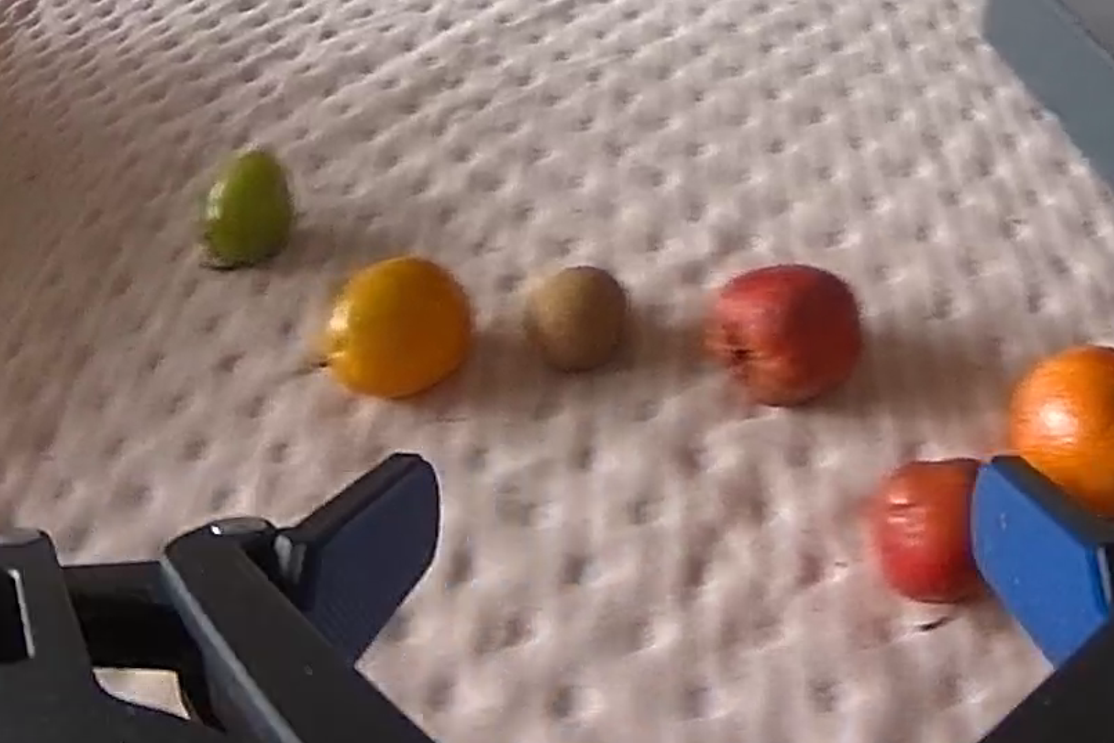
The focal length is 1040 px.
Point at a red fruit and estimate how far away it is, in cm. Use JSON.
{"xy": [782, 328], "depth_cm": 22.8}
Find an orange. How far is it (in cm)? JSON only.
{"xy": [1098, 422], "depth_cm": 20.0}
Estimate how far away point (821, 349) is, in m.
0.23
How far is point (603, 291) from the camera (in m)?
0.25
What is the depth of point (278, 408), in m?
0.24
